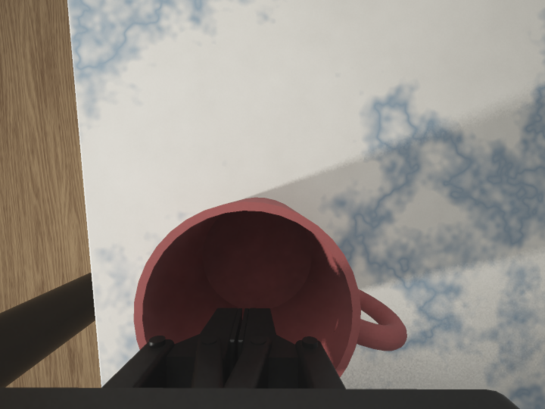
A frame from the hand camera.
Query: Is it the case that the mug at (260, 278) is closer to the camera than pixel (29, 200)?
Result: Yes
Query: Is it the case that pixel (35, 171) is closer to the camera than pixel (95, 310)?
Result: No
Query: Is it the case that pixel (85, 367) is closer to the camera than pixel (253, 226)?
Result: No
